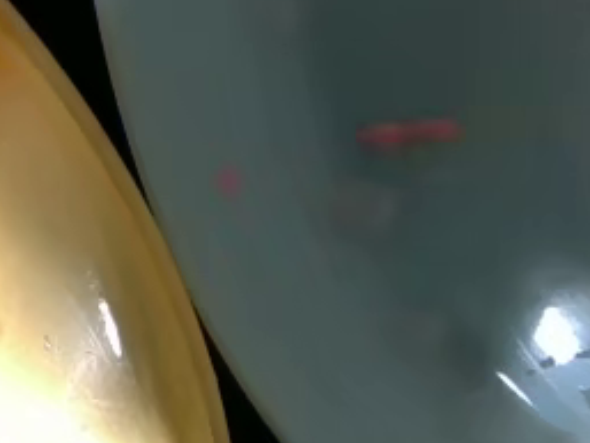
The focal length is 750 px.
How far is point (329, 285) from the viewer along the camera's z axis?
0.091 meters

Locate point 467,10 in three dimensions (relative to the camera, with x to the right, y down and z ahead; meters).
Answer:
(0.018, -0.022, 0.081)

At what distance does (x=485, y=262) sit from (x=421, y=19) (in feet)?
0.094

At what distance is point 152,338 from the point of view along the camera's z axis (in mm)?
96

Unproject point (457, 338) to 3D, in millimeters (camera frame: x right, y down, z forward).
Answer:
(19, 14, 93)

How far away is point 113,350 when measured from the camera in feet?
0.325

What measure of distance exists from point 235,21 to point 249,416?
50 mm

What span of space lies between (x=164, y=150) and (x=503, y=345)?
4.7 cm

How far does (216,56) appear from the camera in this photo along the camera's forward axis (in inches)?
3.34

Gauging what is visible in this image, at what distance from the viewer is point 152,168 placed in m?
0.087

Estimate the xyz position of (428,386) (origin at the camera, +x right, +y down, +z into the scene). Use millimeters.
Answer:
(16, 21, 94)

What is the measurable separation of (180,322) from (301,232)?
1.9 centimetres

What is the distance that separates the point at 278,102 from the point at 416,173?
0.058 feet

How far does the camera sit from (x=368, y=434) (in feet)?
0.307

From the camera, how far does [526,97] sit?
83mm

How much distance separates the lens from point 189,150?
0.087 metres

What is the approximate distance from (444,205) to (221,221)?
0.085 feet

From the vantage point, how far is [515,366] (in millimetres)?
93
